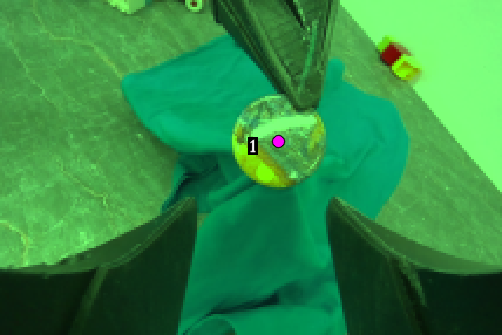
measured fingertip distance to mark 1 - 3 centimeters
